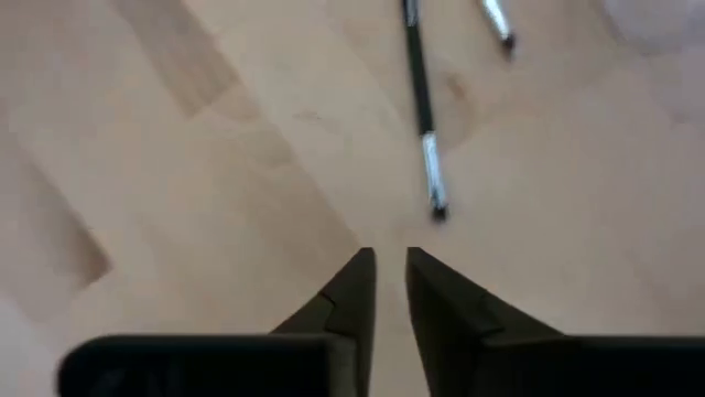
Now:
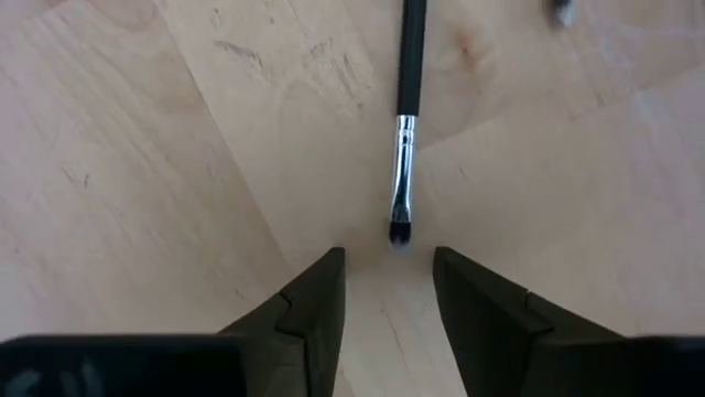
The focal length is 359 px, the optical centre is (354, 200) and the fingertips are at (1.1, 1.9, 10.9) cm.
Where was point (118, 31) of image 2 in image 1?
[236, 124]
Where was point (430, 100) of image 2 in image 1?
[441, 124]
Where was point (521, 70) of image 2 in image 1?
[495, 91]
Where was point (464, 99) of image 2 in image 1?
[463, 118]
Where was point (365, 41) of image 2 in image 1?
[392, 99]
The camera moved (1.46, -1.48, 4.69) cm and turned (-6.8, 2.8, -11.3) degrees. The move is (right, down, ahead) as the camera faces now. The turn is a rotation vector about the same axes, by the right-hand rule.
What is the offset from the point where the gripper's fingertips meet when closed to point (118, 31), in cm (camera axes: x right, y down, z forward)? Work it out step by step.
Match in image 1: (236, 124)
Lens distortion: small
Corrected for the turn = (236, 124) rotated by (6.8, -2.8, 11.3) degrees = (234, 52)
Parallax in x = 234 - 118 = 116 px
Pixels from centre = 234 - 354 = -120 px
Depth = (focal length * move right - pixels from centre * move ahead) / parallax = (359 * 1.46 - (-120) * 4.69) / 116 = (524.14 - (-562.8)) / 116 = 1086.94 / 116 = 9.4 cm
Right of the camera = (x - centre x) * depth / focal length = (118 - 354) * 9.4 / 359 = -6.2 cm
Down from the camera = (y - centre y) * depth / focal length = (31 - 200) * 9.4 / 359 = -4.4 cm
Offset = (right, down, depth) - fingertips = (-6.2, -4.4, 9.4) - (1.1, 1.9, 10.9) = (-7.3, -6.3, -1.5) cm
Between the fingers? no
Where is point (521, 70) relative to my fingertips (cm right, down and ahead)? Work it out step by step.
Match in image 1: (495, 91)
Lens distortion: small
Corrected for the turn = (495, 91) rotated by (6.8, -2.8, 11.3) degrees = (503, 75)
Parallax in x = 503 - 521 = -18 px
Pixels from centre = 503 - 354 = 149 px
Depth = (focal length * move right - pixels from centre * move ahead) / parallax = (359 * 1.46 - 149 * 4.69) / (-18) = (524.14 - 698.81) / (-18) = -174.67 / (-18) = 9.7 cm
Right of the camera = (x - centre x) * depth / focal length = (521 - 354) * 9.7 / 359 = 4.5 cm
Down from the camera = (y - centre y) * depth / focal length = (70 - 200) * 9.7 / 359 = -3.5 cm
Offset = (right, down, depth) - fingertips = (4.5, -3.5, 9.7) - (1.1, 1.9, 10.9) = (3.4, -5.4, -1.2) cm
Between the fingers? no
